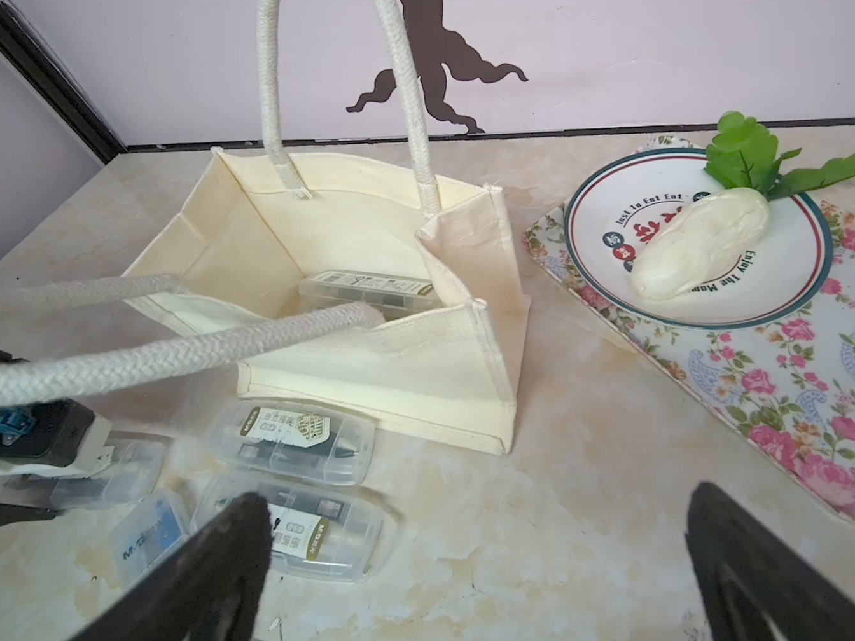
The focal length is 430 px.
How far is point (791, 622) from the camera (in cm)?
6.6
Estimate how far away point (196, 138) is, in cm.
68.3
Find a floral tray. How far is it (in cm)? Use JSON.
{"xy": [852, 387], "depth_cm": 28.2}
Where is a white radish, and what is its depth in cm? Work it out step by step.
Position in the image: (700, 244)
Endpoints: (643, 297), (758, 191)
Span in the image = sqrt((758 - 643)^2 + (297 - 191)^2) = 156 px
Actual span ≈ 12.4 cm
Depth = focal length * actual span / span in the image = 430 * 12.4 / 156 = 34.2 cm
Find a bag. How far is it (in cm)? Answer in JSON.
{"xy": [280, 217], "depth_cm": 34.3}
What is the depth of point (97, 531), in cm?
31.1
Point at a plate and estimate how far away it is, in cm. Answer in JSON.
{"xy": [636, 194], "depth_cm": 41.4}
